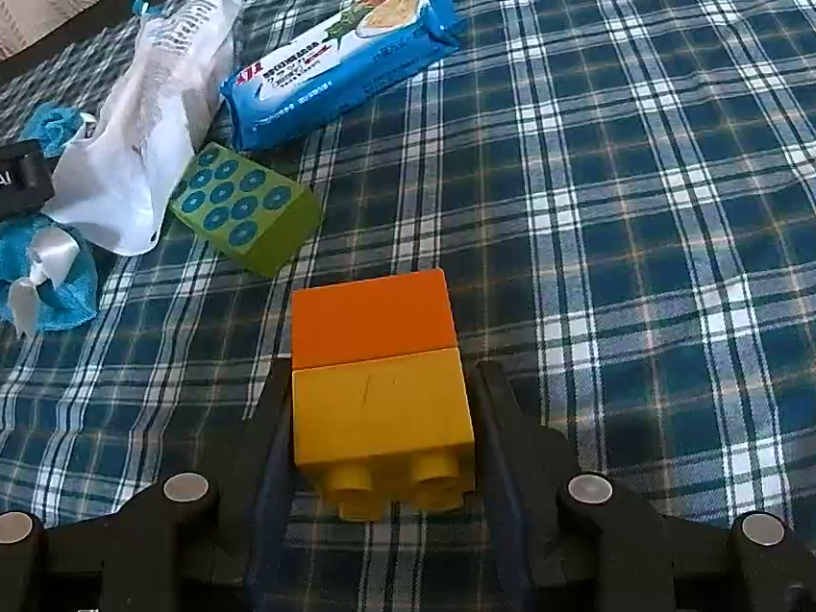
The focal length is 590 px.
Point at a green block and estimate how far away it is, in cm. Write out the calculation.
Location: (248, 217)
Edge pixels: (219, 255), (269, 168)
Span in pixels = √((269 - 219)² + (255 - 168)²) = 100 px
Real span ≈ 3.2 cm
Distance = focal length × real span / span in pixels = 590 × 3.2 / 100 = 18.9 cm
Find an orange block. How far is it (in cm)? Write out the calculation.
Location: (370, 306)
Edge pixels: (291, 331), (450, 308)
Span in pixels = √((450 - 291)² + (331 - 308)²) = 161 px
Real span ≈ 3.1 cm
Distance = focal length × real span / span in pixels = 590 × 3.1 / 161 = 11.4 cm
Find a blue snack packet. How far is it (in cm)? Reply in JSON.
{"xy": [344, 65], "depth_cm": 20.3}
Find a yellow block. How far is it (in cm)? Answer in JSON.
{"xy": [383, 421], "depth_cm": 10.0}
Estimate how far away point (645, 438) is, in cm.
11.0
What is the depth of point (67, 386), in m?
0.181
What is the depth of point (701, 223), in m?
0.136
